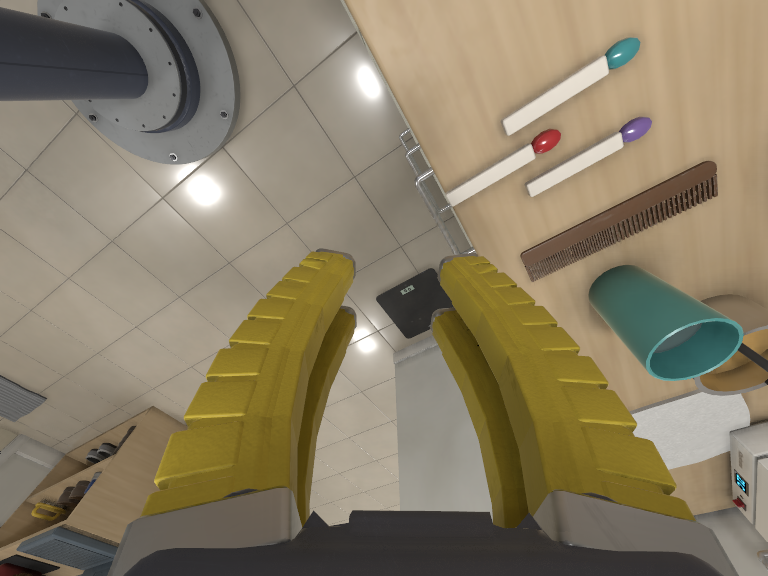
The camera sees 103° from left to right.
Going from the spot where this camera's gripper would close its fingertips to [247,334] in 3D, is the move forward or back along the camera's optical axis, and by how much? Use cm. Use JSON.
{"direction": "back", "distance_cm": 5.9}

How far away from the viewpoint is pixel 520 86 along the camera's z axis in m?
0.24

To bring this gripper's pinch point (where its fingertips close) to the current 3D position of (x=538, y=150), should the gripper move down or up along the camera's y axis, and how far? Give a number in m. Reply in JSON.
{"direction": "up", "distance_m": 0.122}

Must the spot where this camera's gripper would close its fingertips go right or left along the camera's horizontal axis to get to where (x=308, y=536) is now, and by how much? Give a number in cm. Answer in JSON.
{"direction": "left", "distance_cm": 1.8}

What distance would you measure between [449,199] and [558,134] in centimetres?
10.0

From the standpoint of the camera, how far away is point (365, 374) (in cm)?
168.8

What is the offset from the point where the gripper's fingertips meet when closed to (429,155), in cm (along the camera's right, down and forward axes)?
(3.4, -12.1, 12.0)

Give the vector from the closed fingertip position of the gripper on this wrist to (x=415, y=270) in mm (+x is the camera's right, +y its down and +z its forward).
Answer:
(133, -82, 1187)

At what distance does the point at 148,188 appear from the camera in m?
1.15

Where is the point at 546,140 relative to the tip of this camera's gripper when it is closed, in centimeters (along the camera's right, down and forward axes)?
(12.9, -12.7, 10.5)

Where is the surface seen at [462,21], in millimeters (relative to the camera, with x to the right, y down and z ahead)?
(56, -191, 218)

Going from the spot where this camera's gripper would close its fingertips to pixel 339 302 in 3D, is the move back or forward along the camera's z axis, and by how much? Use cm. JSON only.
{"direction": "back", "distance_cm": 2.5}

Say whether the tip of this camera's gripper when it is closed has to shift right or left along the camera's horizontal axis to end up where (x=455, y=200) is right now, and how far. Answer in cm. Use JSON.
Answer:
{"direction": "right", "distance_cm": 6.0}

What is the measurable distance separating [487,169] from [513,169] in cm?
2.2

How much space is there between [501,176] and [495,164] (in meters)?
0.01

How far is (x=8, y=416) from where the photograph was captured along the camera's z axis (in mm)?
1881

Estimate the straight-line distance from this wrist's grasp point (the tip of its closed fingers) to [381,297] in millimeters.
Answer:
1236

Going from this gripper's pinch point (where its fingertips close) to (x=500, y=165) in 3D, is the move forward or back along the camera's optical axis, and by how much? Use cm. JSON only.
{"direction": "forward", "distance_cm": 11.6}

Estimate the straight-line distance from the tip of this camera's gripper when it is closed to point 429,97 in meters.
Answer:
0.19

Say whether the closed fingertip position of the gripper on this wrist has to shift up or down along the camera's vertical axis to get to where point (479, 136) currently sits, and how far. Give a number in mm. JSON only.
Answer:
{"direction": "up", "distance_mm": 133}
